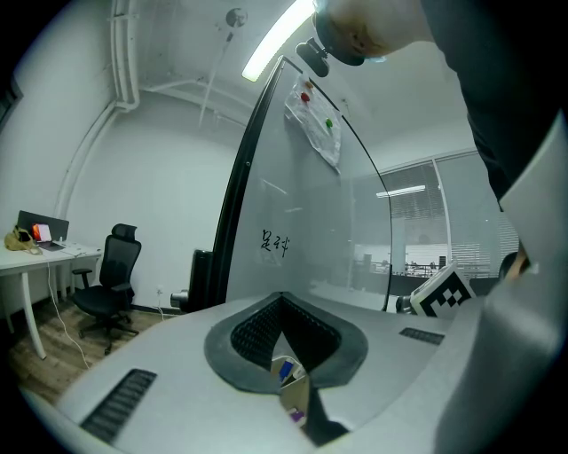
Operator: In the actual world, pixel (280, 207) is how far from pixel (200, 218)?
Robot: About 1.955 meters apart.
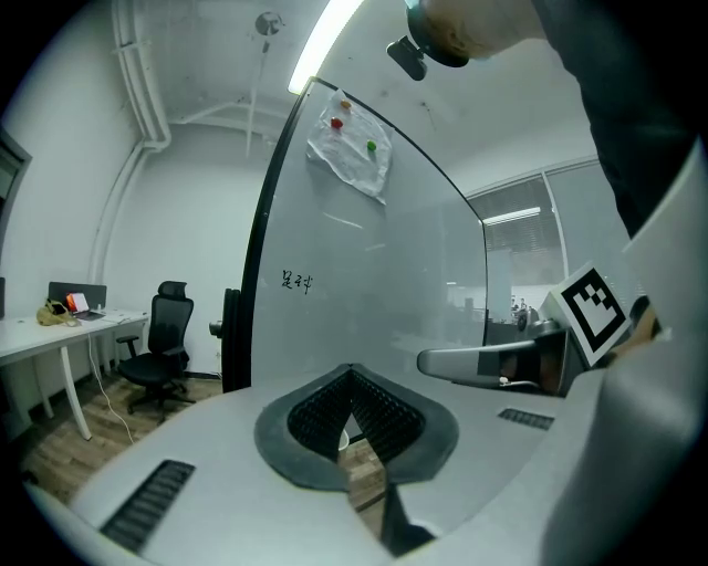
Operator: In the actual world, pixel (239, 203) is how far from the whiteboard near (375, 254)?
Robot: About 2.271 meters apart.
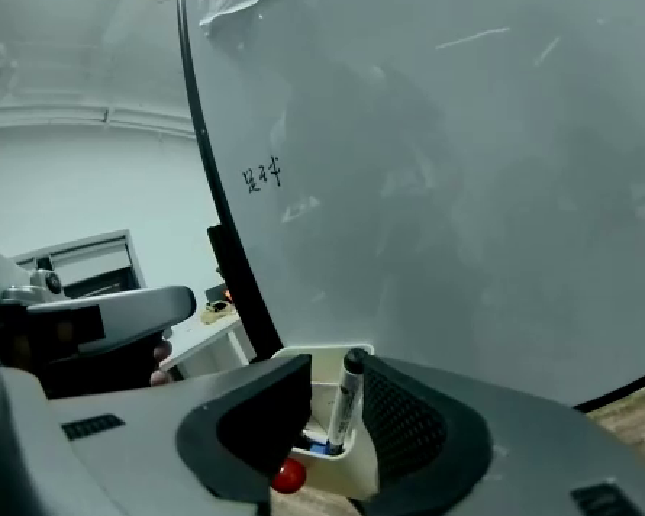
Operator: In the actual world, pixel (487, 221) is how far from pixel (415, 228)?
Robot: About 0.056 meters apart.
